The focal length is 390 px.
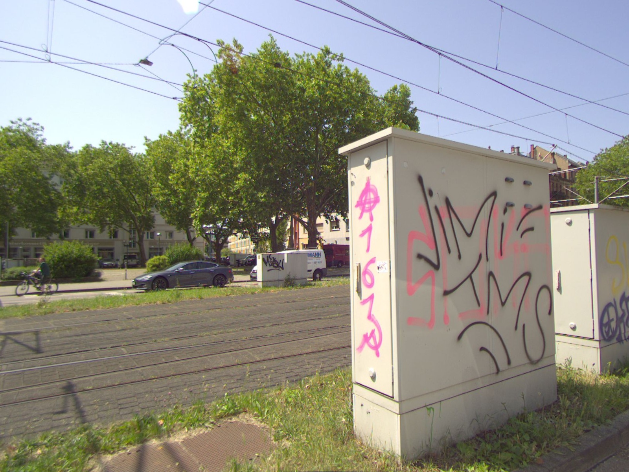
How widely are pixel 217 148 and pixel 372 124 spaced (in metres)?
33.0

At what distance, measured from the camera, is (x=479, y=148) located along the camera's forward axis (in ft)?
9.78

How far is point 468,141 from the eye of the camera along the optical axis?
9.47ft

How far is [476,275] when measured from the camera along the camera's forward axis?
2.94 m

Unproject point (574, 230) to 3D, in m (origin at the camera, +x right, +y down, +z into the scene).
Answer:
(2.87, -0.06, 4.16)

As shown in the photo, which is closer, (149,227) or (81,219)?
(81,219)

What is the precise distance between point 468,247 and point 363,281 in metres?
0.89

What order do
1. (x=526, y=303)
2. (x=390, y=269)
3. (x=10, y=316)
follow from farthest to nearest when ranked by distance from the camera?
(x=10, y=316) → (x=526, y=303) → (x=390, y=269)

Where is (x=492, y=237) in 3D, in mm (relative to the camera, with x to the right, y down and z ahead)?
(1442, 9, 3077)

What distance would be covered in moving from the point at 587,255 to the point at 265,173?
34.1 metres

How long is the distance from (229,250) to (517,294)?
50.1 meters

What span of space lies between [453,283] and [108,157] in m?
56.2

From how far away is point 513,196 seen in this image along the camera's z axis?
3.25m

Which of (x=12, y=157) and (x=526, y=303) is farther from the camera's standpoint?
(x=12, y=157)

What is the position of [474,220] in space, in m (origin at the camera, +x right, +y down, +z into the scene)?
(1.26, -0.12, 2.98)

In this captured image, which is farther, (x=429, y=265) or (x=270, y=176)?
(x=270, y=176)

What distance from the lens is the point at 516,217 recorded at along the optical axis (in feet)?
10.7

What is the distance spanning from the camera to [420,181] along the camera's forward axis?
2.69 metres

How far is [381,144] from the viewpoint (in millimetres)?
2540

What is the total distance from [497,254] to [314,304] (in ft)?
23.9

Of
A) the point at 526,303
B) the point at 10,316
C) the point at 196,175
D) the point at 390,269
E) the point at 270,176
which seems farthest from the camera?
the point at 270,176

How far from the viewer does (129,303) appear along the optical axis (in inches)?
430

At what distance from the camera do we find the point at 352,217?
2800mm
